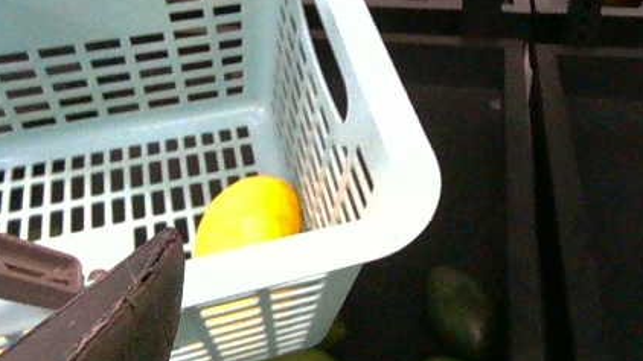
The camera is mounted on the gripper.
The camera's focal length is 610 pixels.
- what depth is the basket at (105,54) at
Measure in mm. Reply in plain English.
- Looks like 436 millimetres.
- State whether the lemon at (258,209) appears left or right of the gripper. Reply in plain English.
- Left, judging by the image.
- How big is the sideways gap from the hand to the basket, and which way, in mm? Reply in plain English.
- 210 millimetres left to line up with the basket.
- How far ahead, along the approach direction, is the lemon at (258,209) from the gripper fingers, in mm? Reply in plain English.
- Estimated 218 millimetres.
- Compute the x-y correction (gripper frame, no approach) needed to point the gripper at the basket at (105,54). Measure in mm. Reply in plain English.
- Move the gripper 210 millimetres left and 108 millimetres down.
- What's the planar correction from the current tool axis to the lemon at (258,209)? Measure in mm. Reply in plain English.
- Aligning the claw with the lemon at (258,209) in the gripper frame takes 86 millimetres left and 165 millimetres down.
